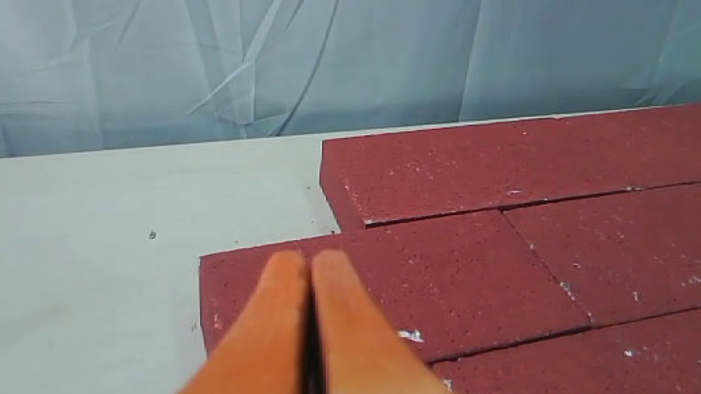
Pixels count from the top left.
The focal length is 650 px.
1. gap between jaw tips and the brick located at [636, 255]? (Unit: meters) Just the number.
0.435
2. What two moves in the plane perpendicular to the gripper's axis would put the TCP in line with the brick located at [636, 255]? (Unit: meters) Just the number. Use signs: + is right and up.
(0.240, -0.181)
